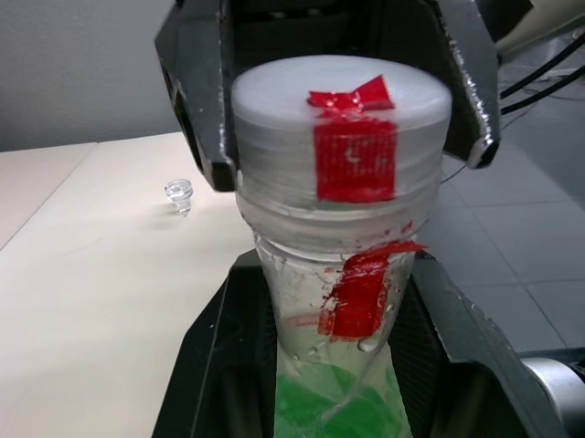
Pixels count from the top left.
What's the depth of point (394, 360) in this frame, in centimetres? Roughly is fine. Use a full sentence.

Point (394, 360) lies at roughly 8 cm from the camera.

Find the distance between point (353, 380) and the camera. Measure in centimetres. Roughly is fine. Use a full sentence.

The z-distance from the camera to point (353, 380) is 8 cm.

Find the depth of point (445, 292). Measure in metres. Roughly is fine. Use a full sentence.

Relative to the camera, point (445, 292) sits at a depth of 0.07 m.

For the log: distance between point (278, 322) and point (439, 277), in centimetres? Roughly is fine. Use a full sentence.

As the crow flies, point (278, 322) to point (439, 277) is 3 cm.

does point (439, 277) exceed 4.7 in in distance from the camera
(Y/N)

N

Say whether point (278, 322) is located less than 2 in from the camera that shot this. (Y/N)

N

